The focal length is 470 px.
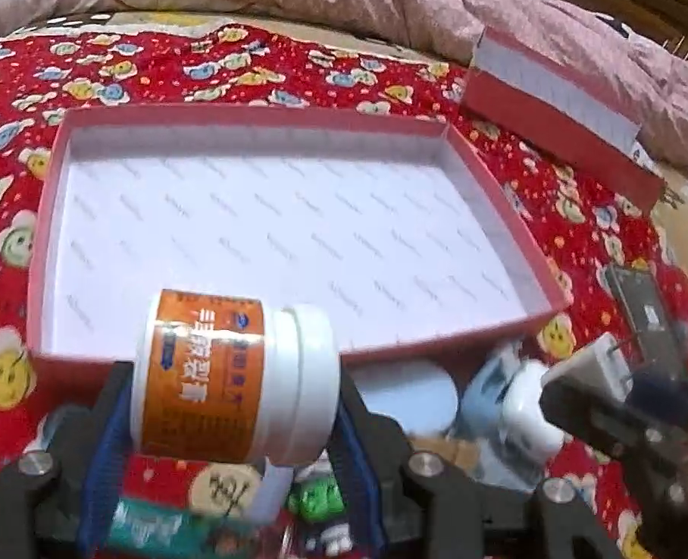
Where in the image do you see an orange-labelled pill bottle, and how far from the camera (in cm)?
(230, 382), 8.8 cm

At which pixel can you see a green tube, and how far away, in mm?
[170,534], 134 mm

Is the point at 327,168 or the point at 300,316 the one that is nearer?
the point at 300,316

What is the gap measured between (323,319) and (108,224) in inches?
6.88

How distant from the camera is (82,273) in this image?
20.2 centimetres

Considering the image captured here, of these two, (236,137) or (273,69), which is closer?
(236,137)

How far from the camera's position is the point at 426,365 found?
0.727ft

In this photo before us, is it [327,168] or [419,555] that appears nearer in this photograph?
[419,555]

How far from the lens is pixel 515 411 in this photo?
216 mm

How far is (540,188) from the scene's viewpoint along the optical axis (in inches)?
15.76

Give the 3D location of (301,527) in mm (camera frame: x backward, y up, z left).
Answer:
(-167, -99, 12)

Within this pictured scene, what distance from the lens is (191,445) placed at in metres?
0.09

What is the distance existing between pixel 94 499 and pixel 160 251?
17.8 centimetres

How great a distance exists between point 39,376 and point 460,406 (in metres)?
0.19

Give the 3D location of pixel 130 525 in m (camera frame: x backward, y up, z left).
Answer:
(-0.134, -0.088, 0.069)

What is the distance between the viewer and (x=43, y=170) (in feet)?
0.77

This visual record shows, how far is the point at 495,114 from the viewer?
1.576ft

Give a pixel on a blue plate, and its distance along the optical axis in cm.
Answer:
(404, 397), 20.7 cm

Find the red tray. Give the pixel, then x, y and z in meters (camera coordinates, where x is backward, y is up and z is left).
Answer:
(64,200), at (-0.223, 0.044, 0.155)

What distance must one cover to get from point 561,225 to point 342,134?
0.20 m

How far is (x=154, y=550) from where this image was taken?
0.13 metres
